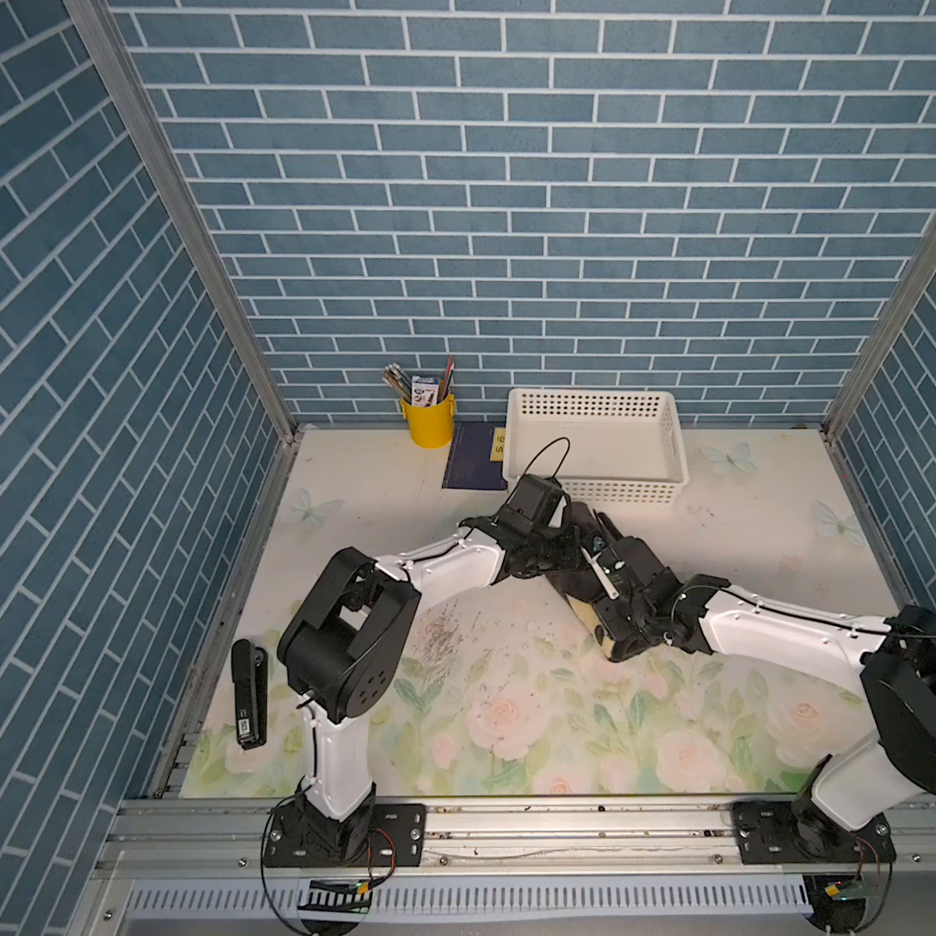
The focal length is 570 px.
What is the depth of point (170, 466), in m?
0.874
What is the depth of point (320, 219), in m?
0.917
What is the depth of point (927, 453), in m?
0.979
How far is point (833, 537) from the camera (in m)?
1.071
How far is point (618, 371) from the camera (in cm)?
115.7
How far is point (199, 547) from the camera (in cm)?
94.6
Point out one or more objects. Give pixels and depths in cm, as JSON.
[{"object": "red pencil", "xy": [450, 366], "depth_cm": 112.8}, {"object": "dark blue book", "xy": [472, 440], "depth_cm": 119.7}, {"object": "aluminium base rail", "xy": [658, 867], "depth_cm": 73.2}, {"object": "white blue pencil box", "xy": [425, 390], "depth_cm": 107.0}, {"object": "bundle of pencils", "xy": [392, 374], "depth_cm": 107.4}, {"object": "yellow metal pencil bucket", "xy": [430, 427], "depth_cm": 116.5}]
